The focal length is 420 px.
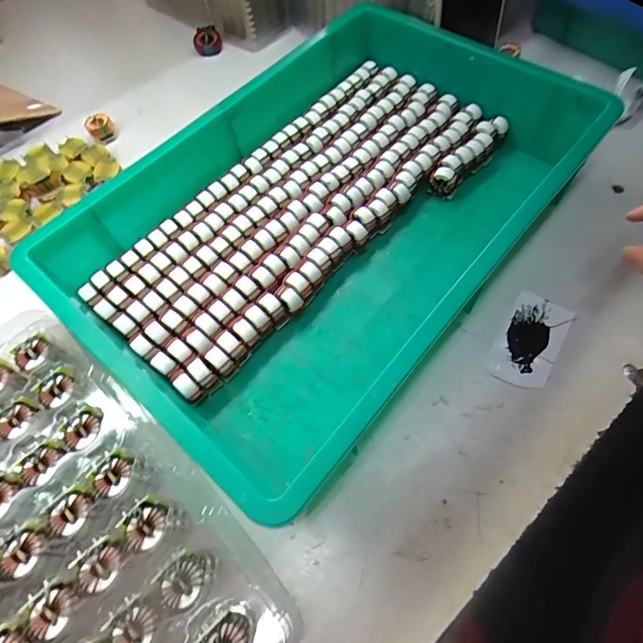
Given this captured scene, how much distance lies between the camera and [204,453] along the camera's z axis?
0.242 metres

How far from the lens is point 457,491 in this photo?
0.296 metres

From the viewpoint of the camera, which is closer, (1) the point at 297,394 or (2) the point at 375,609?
(2) the point at 375,609

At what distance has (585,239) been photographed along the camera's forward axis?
15.18 inches

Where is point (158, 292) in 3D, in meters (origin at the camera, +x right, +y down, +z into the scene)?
(-0.137, -0.024, 0.355)

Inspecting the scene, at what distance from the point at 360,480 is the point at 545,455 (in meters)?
0.137

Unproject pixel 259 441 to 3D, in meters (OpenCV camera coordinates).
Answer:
(-0.047, 0.091, 0.318)

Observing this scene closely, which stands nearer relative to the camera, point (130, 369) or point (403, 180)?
point (130, 369)

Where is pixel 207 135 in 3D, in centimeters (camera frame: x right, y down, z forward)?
(-10.6, -17.4, 39.2)

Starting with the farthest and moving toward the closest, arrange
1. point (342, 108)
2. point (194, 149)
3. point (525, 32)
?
point (525, 32), point (342, 108), point (194, 149)

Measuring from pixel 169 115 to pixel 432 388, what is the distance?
535 millimetres

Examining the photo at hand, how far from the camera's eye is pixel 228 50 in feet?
1.827

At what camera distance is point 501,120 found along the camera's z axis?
415mm

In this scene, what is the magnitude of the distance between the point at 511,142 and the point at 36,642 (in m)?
0.544

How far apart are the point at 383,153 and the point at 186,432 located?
0.322m

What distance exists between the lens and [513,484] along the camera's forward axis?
295 mm

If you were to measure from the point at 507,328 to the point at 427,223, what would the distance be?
0.125 metres

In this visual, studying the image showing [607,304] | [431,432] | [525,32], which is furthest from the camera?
[525,32]

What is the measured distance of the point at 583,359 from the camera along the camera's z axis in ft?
1.098

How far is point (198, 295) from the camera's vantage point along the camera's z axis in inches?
13.84

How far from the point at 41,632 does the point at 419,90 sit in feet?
1.768

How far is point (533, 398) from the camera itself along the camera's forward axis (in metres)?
0.321

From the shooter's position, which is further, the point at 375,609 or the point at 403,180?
the point at 403,180
